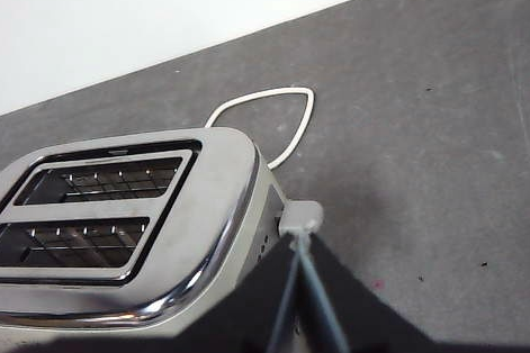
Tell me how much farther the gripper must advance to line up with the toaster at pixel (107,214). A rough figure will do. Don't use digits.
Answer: seventeen centimetres
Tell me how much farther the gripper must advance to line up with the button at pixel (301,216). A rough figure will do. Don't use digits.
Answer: nineteen centimetres
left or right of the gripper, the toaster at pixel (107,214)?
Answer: left
